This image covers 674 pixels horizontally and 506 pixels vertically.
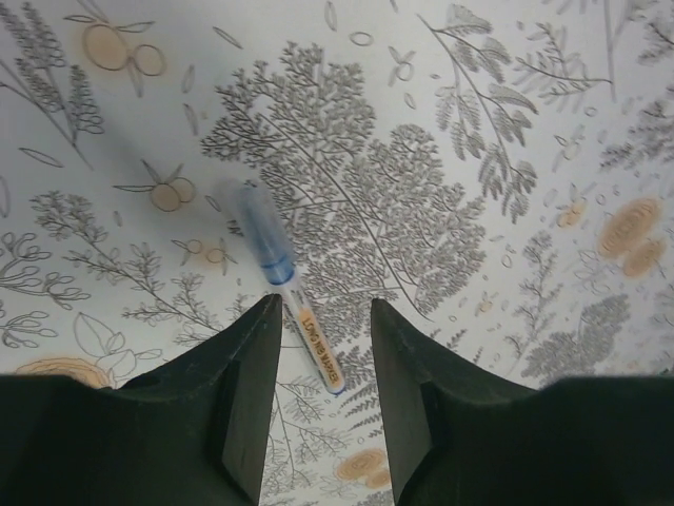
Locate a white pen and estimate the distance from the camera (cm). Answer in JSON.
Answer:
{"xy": [316, 353], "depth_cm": 19.8}

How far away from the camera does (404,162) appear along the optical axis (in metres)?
0.163

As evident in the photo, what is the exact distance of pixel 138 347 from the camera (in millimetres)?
177

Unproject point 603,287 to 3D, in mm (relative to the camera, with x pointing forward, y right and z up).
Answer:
(265, 178, -20)

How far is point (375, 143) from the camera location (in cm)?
15.5

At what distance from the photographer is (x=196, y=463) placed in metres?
0.061

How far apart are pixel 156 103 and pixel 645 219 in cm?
26.1

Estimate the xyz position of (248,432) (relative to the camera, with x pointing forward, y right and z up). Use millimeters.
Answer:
(93, -18, -40)

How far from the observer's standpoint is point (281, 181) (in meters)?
0.152

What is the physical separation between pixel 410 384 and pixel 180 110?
105 mm

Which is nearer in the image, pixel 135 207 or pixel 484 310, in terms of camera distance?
pixel 135 207

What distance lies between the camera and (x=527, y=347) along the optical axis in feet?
0.918

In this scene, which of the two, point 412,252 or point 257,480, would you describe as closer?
point 257,480

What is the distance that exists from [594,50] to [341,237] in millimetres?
123

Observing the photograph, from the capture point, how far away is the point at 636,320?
30.9 centimetres

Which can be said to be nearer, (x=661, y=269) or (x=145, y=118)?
(x=145, y=118)

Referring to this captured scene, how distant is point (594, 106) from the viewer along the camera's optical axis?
176mm

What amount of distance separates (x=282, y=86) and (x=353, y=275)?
90 mm
